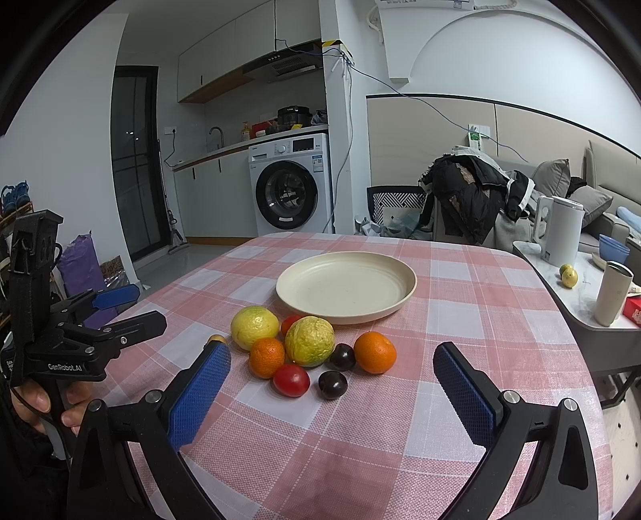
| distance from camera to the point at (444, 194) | 103.6 cm |
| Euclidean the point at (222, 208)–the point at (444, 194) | 206.3 cm |
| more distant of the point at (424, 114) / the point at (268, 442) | the point at (424, 114) |
